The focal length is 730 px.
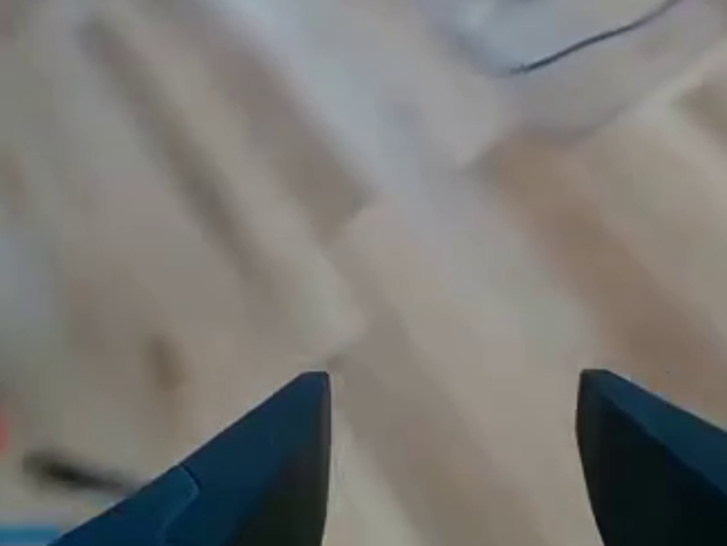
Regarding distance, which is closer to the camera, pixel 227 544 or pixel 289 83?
pixel 227 544

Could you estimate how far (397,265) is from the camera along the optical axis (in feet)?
1.215

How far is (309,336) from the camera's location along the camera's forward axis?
38.0 cm

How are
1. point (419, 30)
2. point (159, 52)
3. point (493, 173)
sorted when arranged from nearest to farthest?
point (493, 173), point (419, 30), point (159, 52)

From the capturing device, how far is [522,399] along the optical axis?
0.337m

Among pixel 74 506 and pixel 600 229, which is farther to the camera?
pixel 74 506

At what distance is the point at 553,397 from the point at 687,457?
265mm

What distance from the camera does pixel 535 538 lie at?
324mm

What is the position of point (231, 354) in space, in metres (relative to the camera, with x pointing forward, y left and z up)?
(0.395, 0.071, -0.044)

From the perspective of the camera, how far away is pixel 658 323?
0.321 m

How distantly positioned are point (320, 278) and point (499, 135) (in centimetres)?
11.8

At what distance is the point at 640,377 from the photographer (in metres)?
0.320

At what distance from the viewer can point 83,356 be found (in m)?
0.429

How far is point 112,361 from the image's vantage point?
16.59 inches

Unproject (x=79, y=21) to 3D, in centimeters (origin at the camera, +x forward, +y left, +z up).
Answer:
(47.6, 18.3, 16.2)

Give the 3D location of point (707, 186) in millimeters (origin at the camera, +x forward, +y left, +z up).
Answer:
(323, -157, 39)

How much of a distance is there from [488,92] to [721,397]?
0.182 meters

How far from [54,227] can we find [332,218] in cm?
18.5

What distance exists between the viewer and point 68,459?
16.57 inches

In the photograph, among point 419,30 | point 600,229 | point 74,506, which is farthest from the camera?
point 74,506

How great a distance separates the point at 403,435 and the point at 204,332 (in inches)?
4.98

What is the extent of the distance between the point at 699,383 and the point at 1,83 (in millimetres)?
461

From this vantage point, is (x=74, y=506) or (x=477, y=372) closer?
(x=477, y=372)
